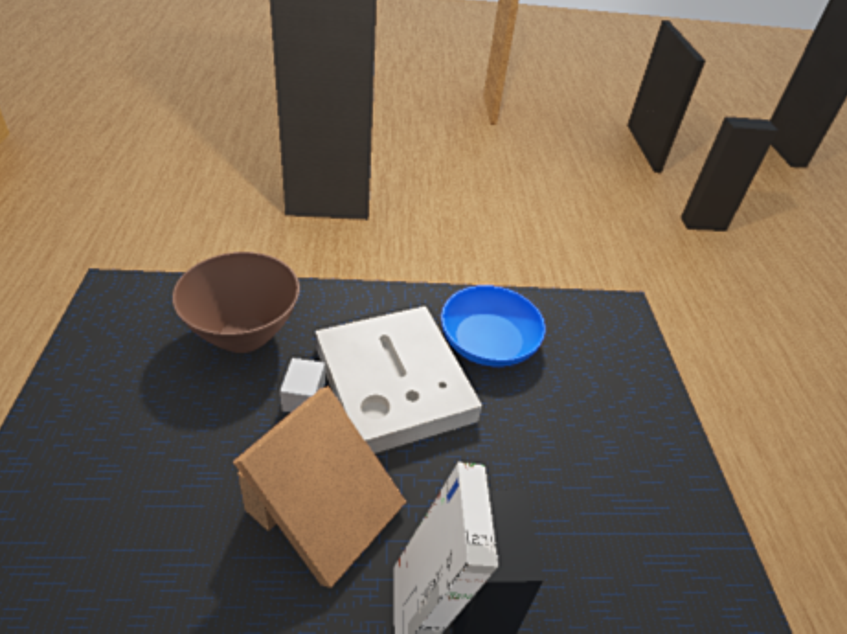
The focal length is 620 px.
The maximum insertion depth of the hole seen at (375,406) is 0.6 inches.
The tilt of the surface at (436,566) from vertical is 12 deg.
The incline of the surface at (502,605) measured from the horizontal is 90 deg.
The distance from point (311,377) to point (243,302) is 7.3 inches.
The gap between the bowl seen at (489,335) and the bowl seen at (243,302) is 7.8 inches.
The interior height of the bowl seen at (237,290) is 3.3 inches.
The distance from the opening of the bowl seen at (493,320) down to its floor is 1.3 inches.
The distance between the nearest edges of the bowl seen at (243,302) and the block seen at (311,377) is 1.6 inches.
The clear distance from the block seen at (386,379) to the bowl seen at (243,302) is 1.6 inches.
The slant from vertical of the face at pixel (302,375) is 90 deg.
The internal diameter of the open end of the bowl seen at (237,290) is 5.9 inches.
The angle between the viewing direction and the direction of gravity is 45 deg.
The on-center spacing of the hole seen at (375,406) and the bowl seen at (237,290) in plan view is 9.1 inches.
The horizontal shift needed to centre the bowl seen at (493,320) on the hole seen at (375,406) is 8.6 inches.
